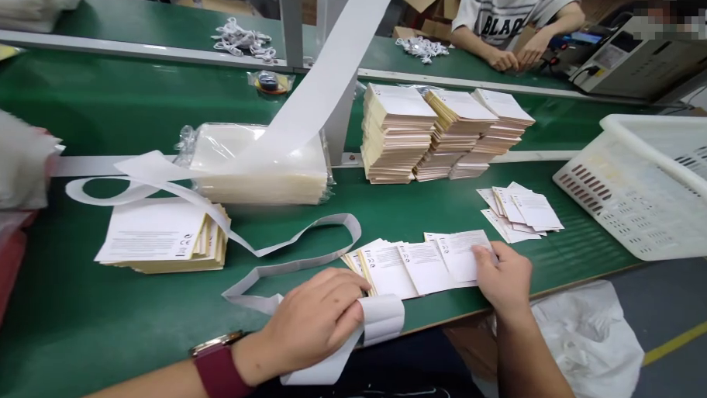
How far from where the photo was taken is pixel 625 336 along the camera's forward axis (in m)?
0.522

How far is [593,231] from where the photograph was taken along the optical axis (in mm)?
439

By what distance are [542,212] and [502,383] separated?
36.4cm

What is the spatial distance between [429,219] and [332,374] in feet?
0.959

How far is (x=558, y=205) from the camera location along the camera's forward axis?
48.0 cm

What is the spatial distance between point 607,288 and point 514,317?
24.38 inches

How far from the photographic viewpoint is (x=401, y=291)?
0.270 metres

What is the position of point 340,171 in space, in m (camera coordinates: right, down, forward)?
(-0.021, -0.060, 0.448)

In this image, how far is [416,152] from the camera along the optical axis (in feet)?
1.222

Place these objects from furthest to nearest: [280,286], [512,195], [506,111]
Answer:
[512,195] > [506,111] > [280,286]

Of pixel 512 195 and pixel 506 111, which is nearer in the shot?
pixel 506 111

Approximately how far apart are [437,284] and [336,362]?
0.532ft

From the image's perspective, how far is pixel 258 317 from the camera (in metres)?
0.250

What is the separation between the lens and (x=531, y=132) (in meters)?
1.179

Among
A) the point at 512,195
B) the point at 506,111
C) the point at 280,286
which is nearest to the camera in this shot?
the point at 280,286

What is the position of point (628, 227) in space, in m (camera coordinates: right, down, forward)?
(0.495, 0.066, 0.390)

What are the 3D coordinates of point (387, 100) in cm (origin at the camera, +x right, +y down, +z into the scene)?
(4.4, -15.9, 32.9)

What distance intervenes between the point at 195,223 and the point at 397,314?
24.1 cm

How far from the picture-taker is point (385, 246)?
0.318m

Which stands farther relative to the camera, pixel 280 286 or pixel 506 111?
pixel 506 111

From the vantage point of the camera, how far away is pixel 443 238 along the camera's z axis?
0.339 meters

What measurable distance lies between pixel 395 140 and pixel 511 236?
0.283 m
